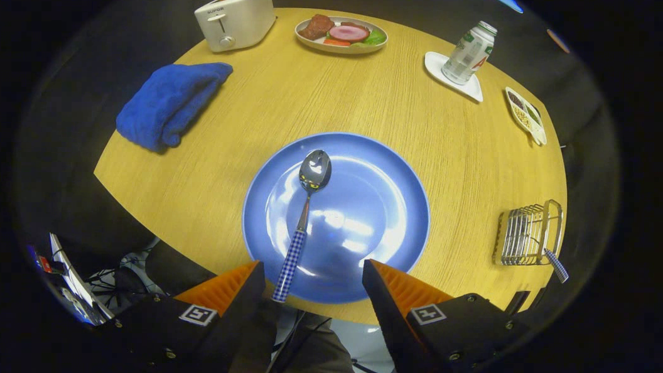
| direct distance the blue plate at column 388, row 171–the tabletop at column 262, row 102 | 8.8 in |
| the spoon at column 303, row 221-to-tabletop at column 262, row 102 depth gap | 2.6 in |
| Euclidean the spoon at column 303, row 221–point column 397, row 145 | 6.8 in |
